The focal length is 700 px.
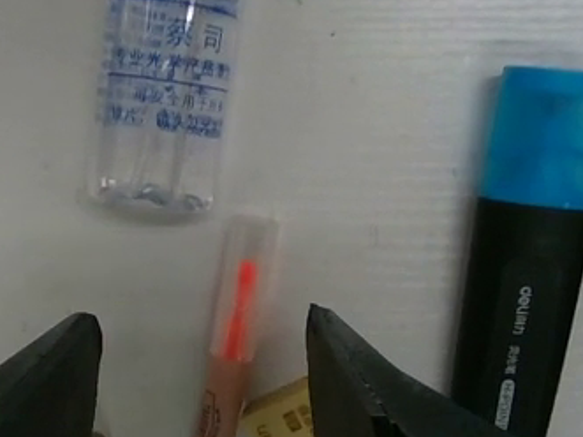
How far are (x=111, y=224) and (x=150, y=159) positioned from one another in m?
0.038

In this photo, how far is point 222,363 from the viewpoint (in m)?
0.189

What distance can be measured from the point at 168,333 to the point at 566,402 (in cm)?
10.9

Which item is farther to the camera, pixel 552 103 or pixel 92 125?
pixel 92 125

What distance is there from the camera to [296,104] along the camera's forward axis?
185 mm

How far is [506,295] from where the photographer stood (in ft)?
0.571

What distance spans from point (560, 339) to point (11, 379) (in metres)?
0.132

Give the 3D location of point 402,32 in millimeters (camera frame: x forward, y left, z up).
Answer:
(181, -28, 47)

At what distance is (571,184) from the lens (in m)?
0.168

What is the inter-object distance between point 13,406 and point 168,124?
0.085m

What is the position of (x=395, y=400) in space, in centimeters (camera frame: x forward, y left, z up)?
(9.4, -1.4, -2.4)

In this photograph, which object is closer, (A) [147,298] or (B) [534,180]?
(B) [534,180]

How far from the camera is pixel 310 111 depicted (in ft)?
0.606

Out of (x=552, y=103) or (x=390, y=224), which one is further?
(x=390, y=224)

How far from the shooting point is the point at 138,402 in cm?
19.7

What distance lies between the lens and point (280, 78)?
0.604 feet

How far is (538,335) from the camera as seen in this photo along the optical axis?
0.174m

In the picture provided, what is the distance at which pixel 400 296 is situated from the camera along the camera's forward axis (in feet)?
0.620

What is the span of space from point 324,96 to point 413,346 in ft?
0.232

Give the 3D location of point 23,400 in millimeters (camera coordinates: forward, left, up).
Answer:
(91, 36, -25)

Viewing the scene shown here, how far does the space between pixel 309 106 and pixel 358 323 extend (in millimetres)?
59
